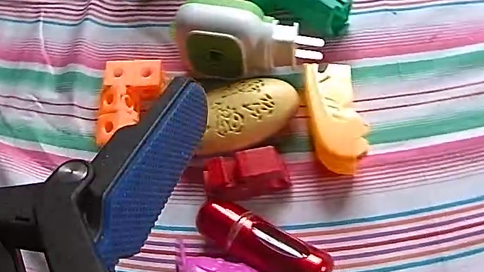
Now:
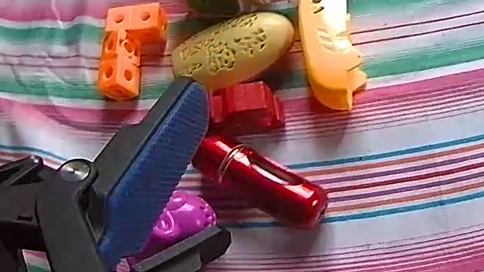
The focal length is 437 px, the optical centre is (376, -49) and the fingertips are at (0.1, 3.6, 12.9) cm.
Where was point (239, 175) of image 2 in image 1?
[248, 242]
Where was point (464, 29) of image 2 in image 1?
[457, 100]
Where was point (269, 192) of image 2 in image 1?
[277, 257]
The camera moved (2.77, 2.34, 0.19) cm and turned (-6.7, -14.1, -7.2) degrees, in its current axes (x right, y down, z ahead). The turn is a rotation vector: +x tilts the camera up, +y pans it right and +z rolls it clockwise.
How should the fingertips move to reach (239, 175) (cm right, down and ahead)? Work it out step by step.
Same point in image 1: (248, 242)
Lens distortion: too large to triangulate
Estimated depth ≈ 19.2 cm
Right of the camera ≈ -6.9 cm
Down from the camera ≈ 11.3 cm
Offset = (right, down, depth) − fingertips = (-6.9, 11.3, 19.2) − (0.1, 3.6, 12.9) = (-7.0, 7.7, 6.3) cm
Between the fingers? no
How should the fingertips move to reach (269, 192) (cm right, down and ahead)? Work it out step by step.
Same point in image 1: (277, 257)
Lens distortion: too large to triangulate
Estimated depth ≈ 18.6 cm
Right of the camera ≈ -5.2 cm
Down from the camera ≈ 11.8 cm
Offset = (right, down, depth) − fingertips = (-5.2, 11.8, 18.6) − (0.1, 3.6, 12.9) = (-5.3, 8.2, 5.7) cm
Between the fingers? no
